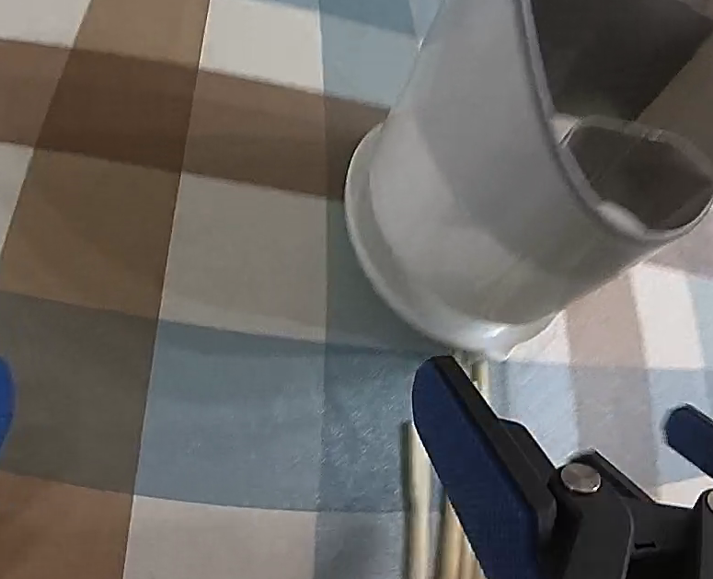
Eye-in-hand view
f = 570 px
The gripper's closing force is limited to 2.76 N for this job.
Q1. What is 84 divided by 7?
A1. 12

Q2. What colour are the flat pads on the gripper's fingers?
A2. Dark blue

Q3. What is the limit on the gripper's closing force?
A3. The closing force is limited to 2.76 N.

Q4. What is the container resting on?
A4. The cloth

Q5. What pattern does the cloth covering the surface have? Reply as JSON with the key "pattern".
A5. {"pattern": "checked"}

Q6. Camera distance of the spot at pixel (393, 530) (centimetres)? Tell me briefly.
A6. Roughly 19.8 cm.

